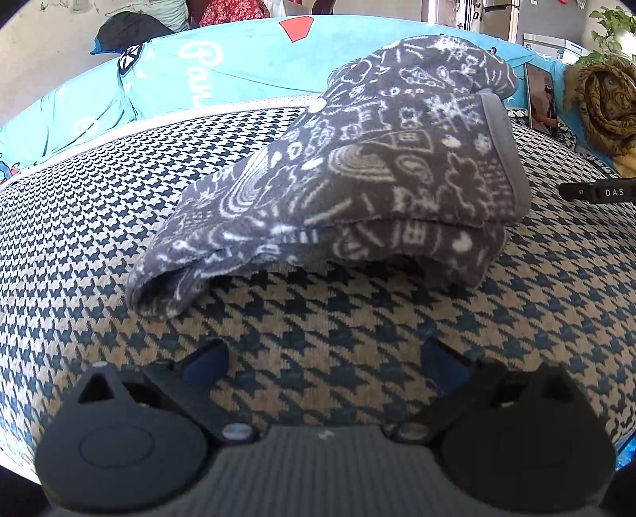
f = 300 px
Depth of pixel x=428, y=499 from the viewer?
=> It's 3.9 centimeters away.
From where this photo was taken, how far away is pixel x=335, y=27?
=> It's roughly 43.4 centimeters from the lens.
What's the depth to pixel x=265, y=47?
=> Roughly 44.8 centimeters.
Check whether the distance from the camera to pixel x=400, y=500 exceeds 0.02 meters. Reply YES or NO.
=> YES.
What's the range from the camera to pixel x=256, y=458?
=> It's about 5.0 centimeters away.
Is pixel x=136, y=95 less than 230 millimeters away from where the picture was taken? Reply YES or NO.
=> NO.
